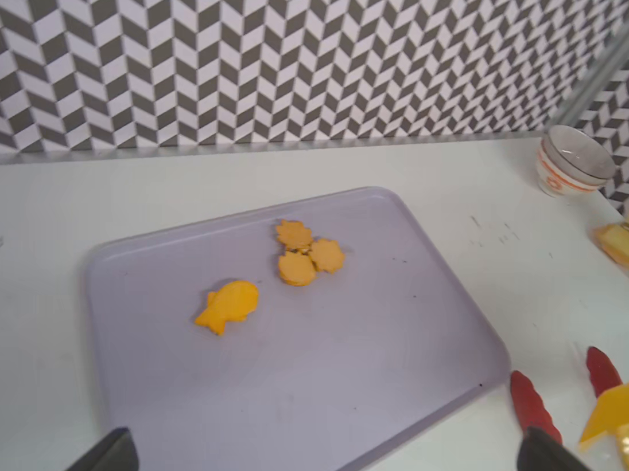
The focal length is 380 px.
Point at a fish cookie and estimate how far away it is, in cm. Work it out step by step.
Position in the image: (228, 308)
Endpoints: (198, 325), (256, 286)
Apparent size = √((256 - 198)² + (325 - 286)²) = 70 px
Physical size ≈ 6.5 cm
Depth = focal length × physical size / apparent size = 380 × 6.5 / 70 = 35.3 cm
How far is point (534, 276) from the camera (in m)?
0.513
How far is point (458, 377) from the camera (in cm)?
39.6
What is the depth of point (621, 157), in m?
0.704
